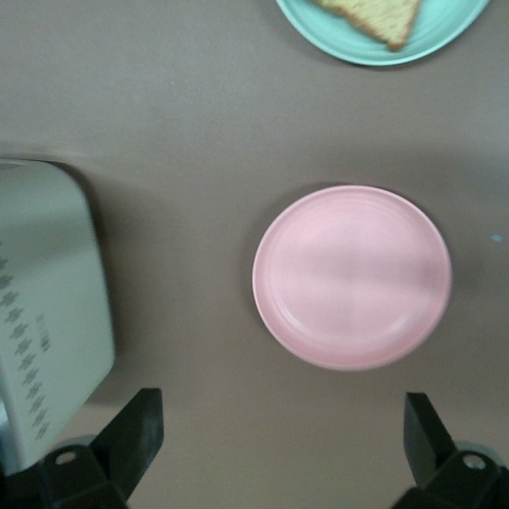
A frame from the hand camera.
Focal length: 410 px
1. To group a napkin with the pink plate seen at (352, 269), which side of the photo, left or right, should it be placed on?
Right
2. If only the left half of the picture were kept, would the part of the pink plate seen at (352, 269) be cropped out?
Yes
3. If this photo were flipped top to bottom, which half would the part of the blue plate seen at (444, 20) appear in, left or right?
Right
